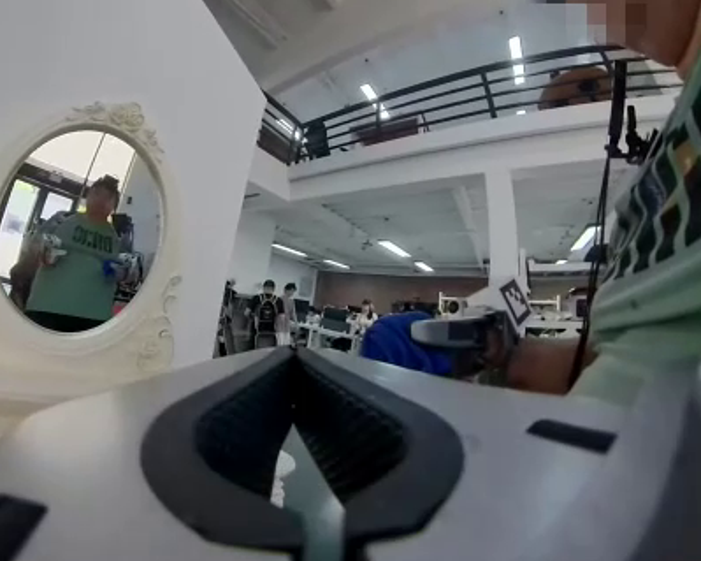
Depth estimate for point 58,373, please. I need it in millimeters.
I'd say 419 mm.
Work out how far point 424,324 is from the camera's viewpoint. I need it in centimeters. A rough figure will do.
Estimated at 29 cm.
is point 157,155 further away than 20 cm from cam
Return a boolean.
True
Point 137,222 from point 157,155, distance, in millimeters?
I'd say 212 mm.
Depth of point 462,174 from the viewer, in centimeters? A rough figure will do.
Close to 225 cm.
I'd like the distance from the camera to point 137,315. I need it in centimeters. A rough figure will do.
Close to 60 cm.
